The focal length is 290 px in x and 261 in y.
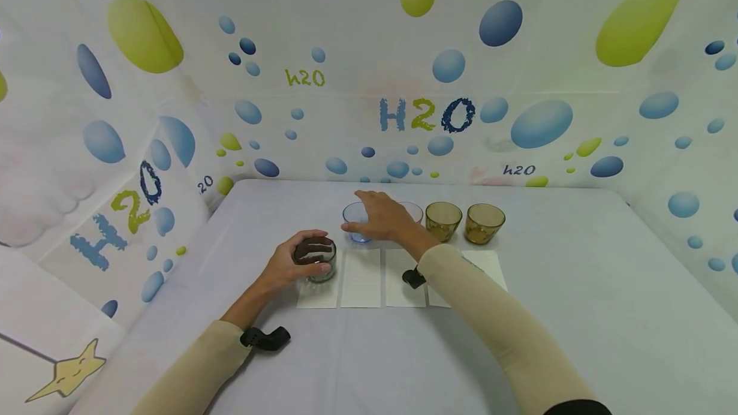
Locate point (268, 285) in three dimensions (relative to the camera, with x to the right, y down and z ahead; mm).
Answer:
(-156, 135, 450)

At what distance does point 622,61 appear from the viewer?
0.504 m

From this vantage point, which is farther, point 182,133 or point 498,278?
point 182,133

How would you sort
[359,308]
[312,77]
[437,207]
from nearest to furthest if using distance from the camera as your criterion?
[359,308] → [312,77] → [437,207]

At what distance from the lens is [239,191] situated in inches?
29.30

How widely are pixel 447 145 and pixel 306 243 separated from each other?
1.329 feet

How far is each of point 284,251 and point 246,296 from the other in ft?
0.306

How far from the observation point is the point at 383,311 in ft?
1.621

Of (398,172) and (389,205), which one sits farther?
(398,172)

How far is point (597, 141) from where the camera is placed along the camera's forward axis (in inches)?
25.72

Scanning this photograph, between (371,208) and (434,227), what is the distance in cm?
14.4

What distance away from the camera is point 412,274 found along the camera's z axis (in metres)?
0.486

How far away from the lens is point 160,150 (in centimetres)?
53.0

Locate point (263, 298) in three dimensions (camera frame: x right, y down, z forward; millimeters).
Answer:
(-165, 158, 451)

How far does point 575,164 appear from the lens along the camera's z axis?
2.319ft

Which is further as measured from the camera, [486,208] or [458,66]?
[486,208]

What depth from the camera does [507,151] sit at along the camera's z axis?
2.230 ft

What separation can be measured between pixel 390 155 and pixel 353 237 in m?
0.248

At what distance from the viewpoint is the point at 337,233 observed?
2.093 ft

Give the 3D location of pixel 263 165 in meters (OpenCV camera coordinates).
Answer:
(-0.280, -0.122, 0.772)

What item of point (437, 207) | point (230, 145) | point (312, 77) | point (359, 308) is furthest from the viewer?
point (230, 145)

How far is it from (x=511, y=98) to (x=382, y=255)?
0.438 meters

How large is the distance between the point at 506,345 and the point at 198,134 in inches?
30.03
